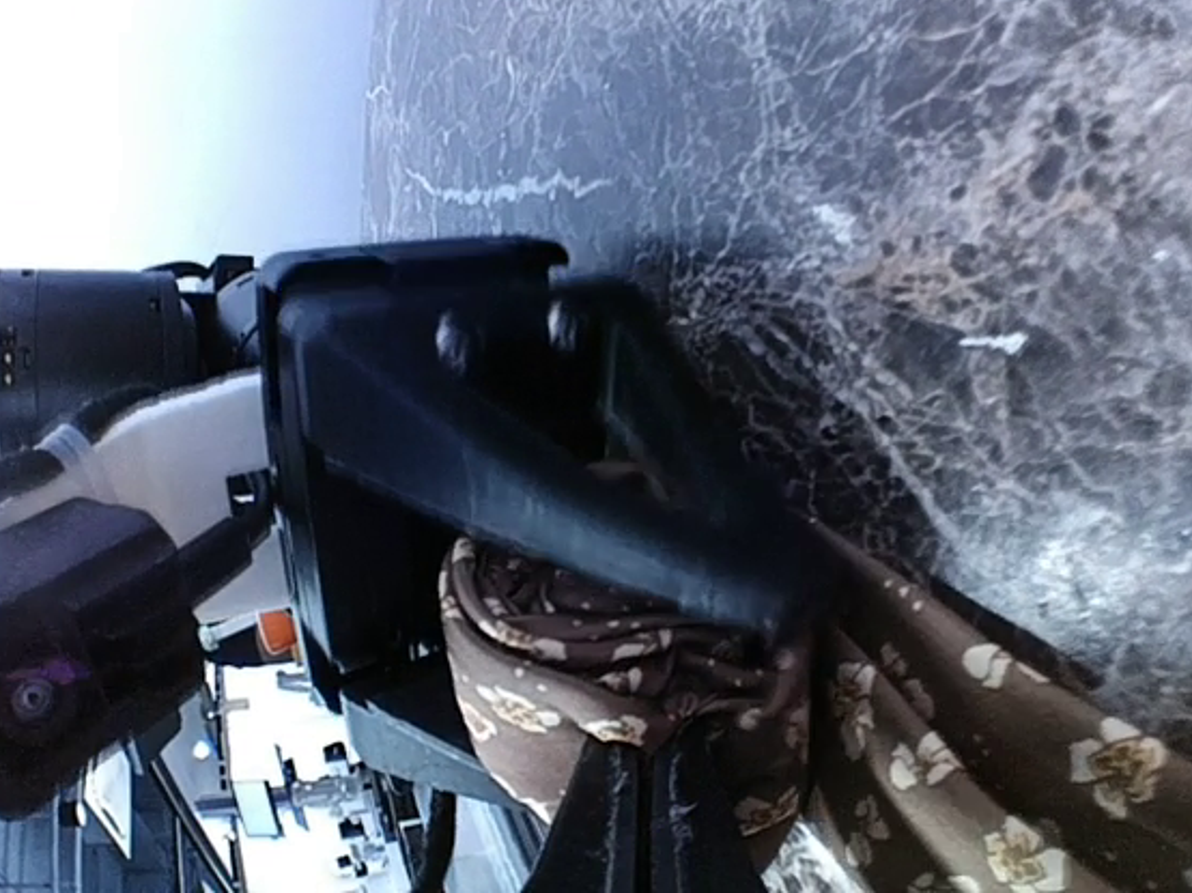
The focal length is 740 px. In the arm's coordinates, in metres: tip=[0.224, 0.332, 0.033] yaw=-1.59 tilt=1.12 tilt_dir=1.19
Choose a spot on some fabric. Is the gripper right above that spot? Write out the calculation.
Fabric: pixel (954, 769)
Spot straight below the gripper: (643, 751)
Error right in the picture ≈ 0.035 m
Error up in the picture ≈ 0.010 m, ignoring height (the point only appears below the landing spot because of the viewpoint)
Picture right, in the arm's axes = (cos(yaw), sin(yaw)) = (cos(-1.59), sin(-1.59)) = (-0.019, -1.000)
Picture up, in the arm's axes = (-sin(yaw), cos(yaw)) = (1.000, -0.019)
Move = error right * picture right + error up * picture up = 0.035 * (-0.019, -1.000) + 0.010 * (1.000, -0.019) = (0.009, -0.035) m
Goal = tip + move = (0.224, 0.332) + (0.009, -0.035) = (0.233, 0.297) m
Length of the move = sqrt(0.009^2 + (-0.035)^2) = 0.036 m
Lined up (within 0.02 m)? 0.036 >= 0.02, so no
